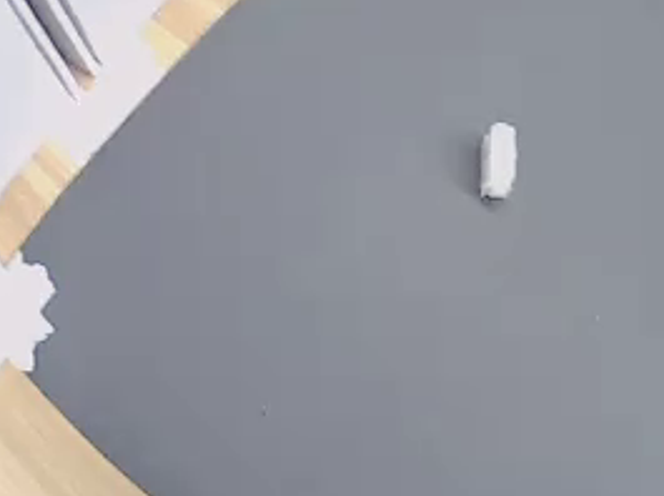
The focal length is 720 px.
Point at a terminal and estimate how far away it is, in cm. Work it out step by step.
Pixel: (499, 161)
Opposite edges: (498, 124), (498, 199)
Size in pixels = 199 − 124 = 75 px
Actual size ≈ 3.1 cm
Distance = focal length × actual size ÷ size in pixels = 720 × 3.1 ÷ 75 = 29.8 cm
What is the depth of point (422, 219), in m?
0.30
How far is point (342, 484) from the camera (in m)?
0.26
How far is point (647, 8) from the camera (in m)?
0.35
